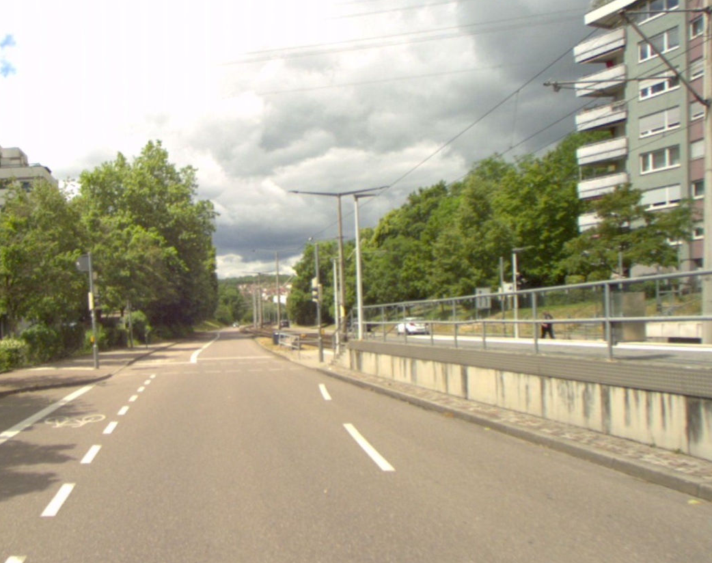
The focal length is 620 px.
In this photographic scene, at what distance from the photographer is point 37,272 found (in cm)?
2474

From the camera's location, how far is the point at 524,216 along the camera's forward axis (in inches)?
2375

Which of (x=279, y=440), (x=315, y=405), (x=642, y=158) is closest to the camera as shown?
(x=279, y=440)

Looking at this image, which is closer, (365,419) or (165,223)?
(365,419)

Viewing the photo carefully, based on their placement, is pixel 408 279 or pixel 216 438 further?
pixel 408 279

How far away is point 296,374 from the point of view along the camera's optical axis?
59.6ft

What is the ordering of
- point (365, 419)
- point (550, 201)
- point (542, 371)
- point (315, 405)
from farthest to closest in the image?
point (550, 201) > point (315, 405) > point (365, 419) > point (542, 371)

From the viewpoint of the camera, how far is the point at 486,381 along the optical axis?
10531 millimetres

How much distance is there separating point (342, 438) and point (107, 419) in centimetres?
462

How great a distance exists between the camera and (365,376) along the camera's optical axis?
16352 millimetres

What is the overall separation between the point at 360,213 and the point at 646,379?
445 inches

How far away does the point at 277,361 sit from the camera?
2410 cm

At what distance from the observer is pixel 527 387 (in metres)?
9.40

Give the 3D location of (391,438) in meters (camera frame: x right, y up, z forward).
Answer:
(0.40, -2.14, 8.77)

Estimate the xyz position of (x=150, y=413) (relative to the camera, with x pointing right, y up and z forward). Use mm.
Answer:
(-3892, -2486, 11084)

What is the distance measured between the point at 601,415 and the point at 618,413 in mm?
312

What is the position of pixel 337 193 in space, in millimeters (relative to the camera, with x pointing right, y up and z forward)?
(-1746, 5780, 42901)

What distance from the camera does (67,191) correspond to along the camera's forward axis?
26392 millimetres

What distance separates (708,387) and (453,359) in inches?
210

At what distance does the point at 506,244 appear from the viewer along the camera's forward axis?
53.1m

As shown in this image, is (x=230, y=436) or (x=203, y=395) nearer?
(x=230, y=436)

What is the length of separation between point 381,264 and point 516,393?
6852 centimetres

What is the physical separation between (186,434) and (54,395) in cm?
704
